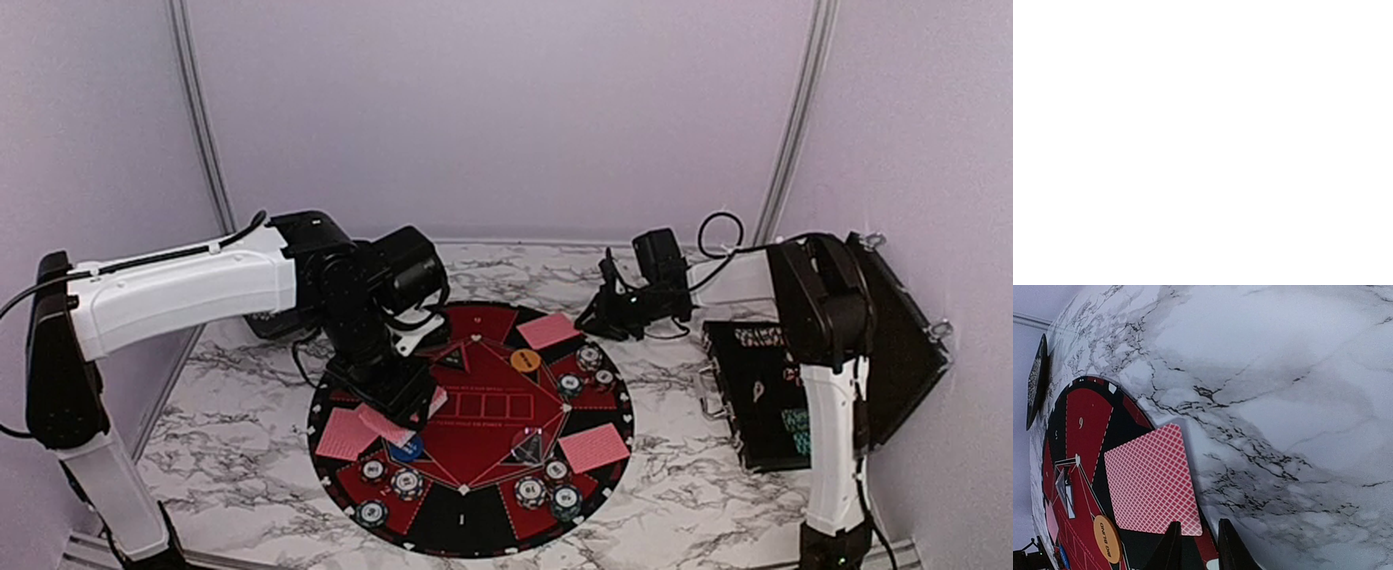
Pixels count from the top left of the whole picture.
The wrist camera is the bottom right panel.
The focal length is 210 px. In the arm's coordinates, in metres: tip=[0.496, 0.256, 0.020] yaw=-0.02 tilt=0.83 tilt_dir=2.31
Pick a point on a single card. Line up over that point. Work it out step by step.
Single card: pixel (1151, 481)
Where the gripper would land: (1208, 525)
Gap right in the picture ~ -0.042 m
Gap up in the picture ~ 0.020 m
Picture right, in the arm's axes = (cos(yaw), sin(yaw)) = (cos(-0.02), sin(-0.02)) = (1.000, -0.020)
Picture up, in the arm's axes = (-sin(yaw), cos(yaw)) = (0.020, 1.000)
Move = gap right * picture right + gap up * picture up = -0.042 * (1.000, -0.020) + 0.020 * (0.020, 1.000) = (-0.042, 0.021) m
Target = tip + move = (0.496, 0.256) + (-0.042, 0.021) = (0.454, 0.277) m
Length of the move = sqrt((-0.042)**2 + 0.021**2) = 0.047 m
Lined up before the move (within 0.02 m)? 0.047 >= 0.02, so no
